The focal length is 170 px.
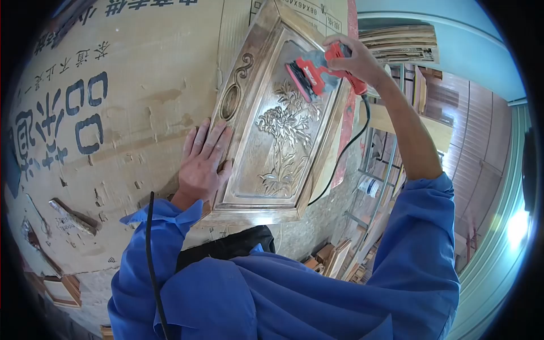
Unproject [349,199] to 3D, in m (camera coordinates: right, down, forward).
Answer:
(1.353, 0.468, 2.784)

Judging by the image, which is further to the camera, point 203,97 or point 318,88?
point 318,88

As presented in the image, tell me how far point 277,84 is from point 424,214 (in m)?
0.383

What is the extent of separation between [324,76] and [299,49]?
4.72 inches

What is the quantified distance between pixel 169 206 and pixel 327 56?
1.331 feet

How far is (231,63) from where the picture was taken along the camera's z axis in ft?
0.973

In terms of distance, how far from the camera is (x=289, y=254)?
2359 mm

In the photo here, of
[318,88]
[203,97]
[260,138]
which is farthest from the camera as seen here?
[260,138]

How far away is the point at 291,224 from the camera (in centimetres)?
199.2

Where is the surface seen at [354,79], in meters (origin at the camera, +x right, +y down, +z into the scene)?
(0.165, -0.185, 0.284)

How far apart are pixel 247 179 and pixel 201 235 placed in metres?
0.198

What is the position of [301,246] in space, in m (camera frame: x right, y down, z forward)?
(0.451, 1.135, 2.457)

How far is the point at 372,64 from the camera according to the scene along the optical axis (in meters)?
0.232

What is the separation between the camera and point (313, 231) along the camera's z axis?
246.6cm

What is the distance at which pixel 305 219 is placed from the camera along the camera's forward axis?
2155mm

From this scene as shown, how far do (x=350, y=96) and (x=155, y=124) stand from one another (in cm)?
65.7

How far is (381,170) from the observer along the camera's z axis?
3570 mm

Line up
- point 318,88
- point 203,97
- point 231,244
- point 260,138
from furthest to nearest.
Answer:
point 231,244, point 260,138, point 318,88, point 203,97

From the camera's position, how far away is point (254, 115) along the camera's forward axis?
361 mm

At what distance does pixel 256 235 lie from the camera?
0.558 m

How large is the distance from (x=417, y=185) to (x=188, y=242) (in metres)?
0.522
